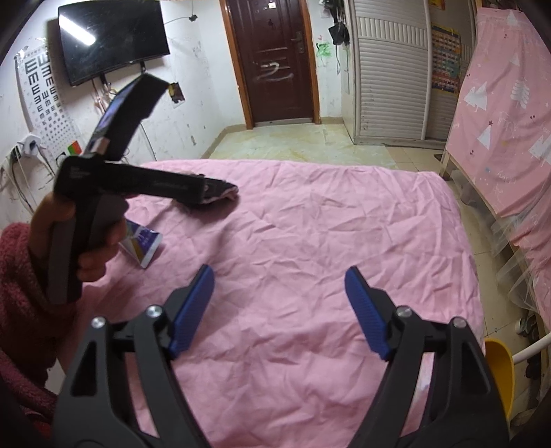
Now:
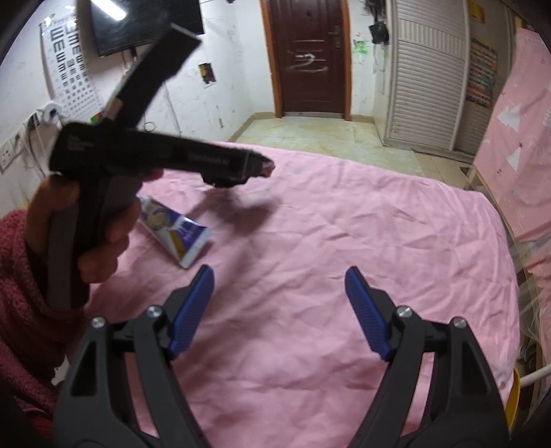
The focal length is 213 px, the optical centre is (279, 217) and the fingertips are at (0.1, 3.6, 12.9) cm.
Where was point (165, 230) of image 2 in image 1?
[128, 238]
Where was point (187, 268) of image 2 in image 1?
[145, 268]
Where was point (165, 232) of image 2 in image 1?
[128, 240]
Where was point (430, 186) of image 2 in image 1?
[365, 172]
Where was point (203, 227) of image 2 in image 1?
[157, 233]
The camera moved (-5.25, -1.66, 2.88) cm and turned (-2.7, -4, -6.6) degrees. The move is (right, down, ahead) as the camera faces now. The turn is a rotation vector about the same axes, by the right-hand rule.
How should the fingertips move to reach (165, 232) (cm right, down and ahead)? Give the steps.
In image 1: (128, 240)
Lens distortion: large, but it mostly cancels out here
Corrected for the turn = (128, 240) rotated by (2.7, 4, 6.6) degrees = (149, 213)
Parallax in y = 213 - 232 = -19 px
Pixels from centre = 213 - 217 = -4 px
Depth = (focal length * move down - pixels from centre * move ahead) / parallax = (213 * (-1.66) - (-4) * 2.88) / (-19) = (-353.58 - (-11.52)) / (-19) = -342.06 / (-19) = 18.0 cm
Right of the camera ≈ -10.7 cm
Down from the camera ≈ 1.4 cm
Offset = (right, down, depth) - fingertips = (-10.7, 1.4, 18.0) - (0.1, 3.6, 12.9) = (-10.8, -2.2, 5.1) cm
Between the fingers? no
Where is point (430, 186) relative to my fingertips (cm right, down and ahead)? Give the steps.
In image 1: (365, 172)
Lens distortion: too large to triangulate
Depth by eye ≈ 21.3 cm
Right of the camera ≈ 18.8 cm
Down from the camera ≈ -3.8 cm
Offset = (right, down, depth) - fingertips = (18.8, -3.8, 21.3) - (0.1, 3.6, 12.9) = (18.7, -7.4, 8.4) cm
Between the fingers? no
